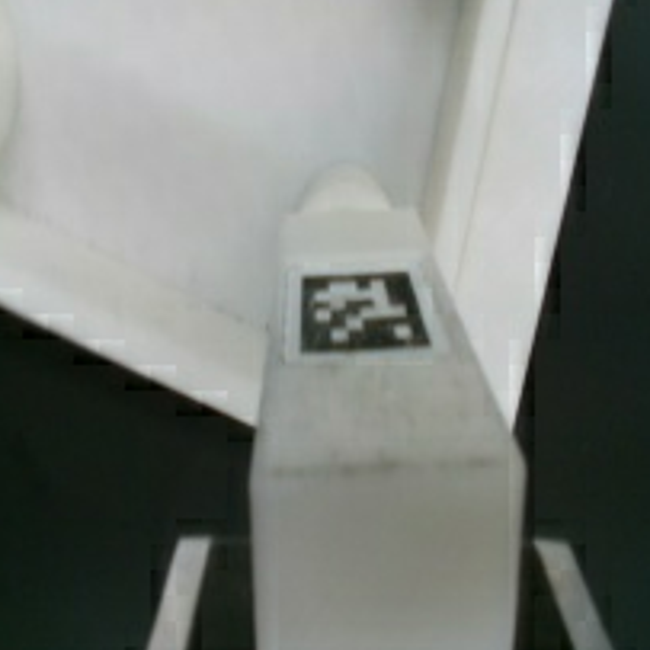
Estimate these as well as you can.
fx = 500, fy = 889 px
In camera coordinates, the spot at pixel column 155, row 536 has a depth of 17.2 cm.
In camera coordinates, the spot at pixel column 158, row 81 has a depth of 14.7 cm.
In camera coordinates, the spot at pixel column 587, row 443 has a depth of 16.0 cm.
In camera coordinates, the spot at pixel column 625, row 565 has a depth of 16.7 cm.
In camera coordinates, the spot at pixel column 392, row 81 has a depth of 14.4 cm.
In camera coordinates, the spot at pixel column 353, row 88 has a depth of 14.5 cm.
